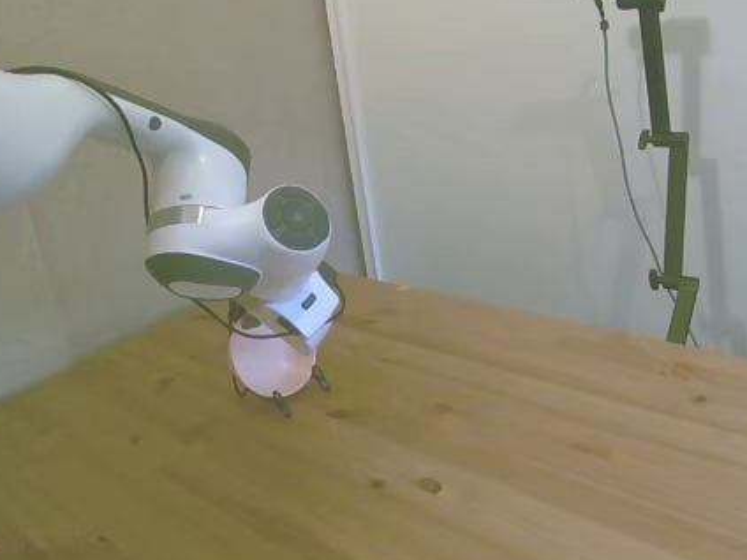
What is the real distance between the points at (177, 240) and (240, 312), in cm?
27.8
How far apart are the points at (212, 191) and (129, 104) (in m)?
0.112
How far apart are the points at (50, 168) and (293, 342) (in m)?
0.402
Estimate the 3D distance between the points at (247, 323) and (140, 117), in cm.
37.0
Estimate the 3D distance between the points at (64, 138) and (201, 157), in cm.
16.7
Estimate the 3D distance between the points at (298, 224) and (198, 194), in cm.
10.4
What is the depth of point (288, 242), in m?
0.649
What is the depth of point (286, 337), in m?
0.846
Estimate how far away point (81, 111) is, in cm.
56.8
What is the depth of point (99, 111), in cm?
59.3
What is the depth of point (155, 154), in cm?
69.3
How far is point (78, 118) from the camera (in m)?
0.561
